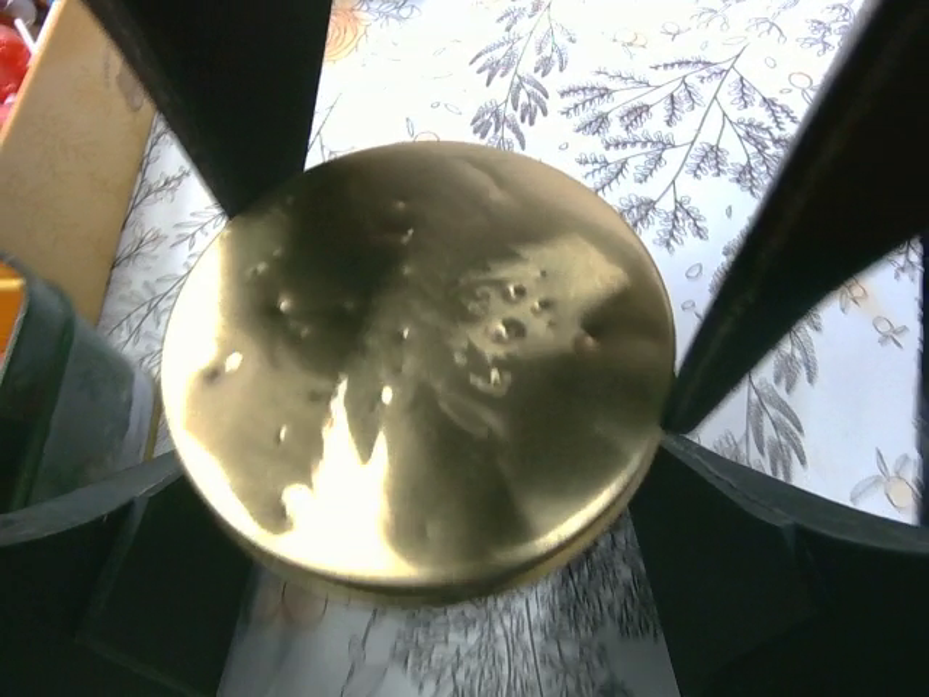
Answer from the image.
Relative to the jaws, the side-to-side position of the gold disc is 4 millimetres left.
